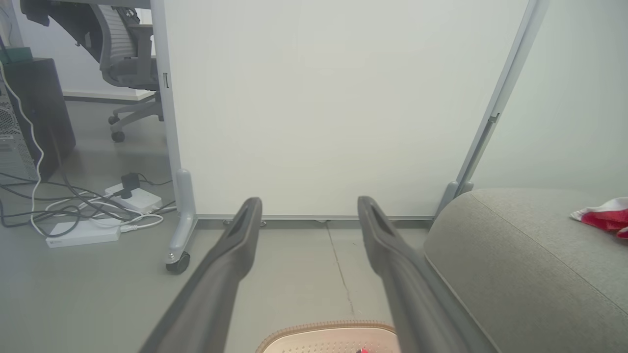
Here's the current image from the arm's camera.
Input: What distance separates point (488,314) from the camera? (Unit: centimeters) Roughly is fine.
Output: 46 centimeters, roughly.
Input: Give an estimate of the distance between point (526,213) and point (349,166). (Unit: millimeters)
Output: approx 450 millimeters
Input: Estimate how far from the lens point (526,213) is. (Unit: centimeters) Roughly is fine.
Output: Depth: 48 centimeters.
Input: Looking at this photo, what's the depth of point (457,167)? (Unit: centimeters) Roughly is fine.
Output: The camera is 86 centimeters from point (457,167).
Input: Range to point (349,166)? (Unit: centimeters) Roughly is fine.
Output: Close to 78 centimeters.
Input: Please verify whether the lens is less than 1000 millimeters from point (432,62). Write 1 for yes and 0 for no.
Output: 1
